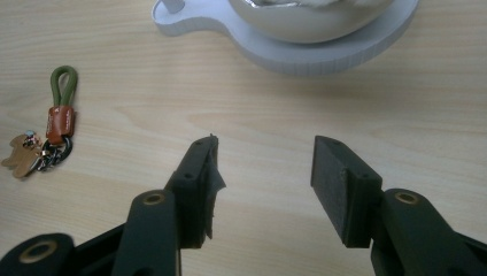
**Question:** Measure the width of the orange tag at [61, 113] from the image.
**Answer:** About 0.024 metres

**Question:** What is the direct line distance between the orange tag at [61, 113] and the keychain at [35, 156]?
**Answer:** About 0.049 metres

